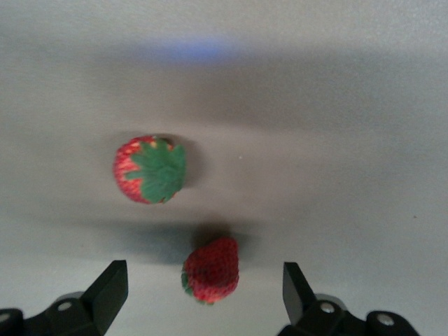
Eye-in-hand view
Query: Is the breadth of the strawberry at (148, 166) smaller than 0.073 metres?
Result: Yep.
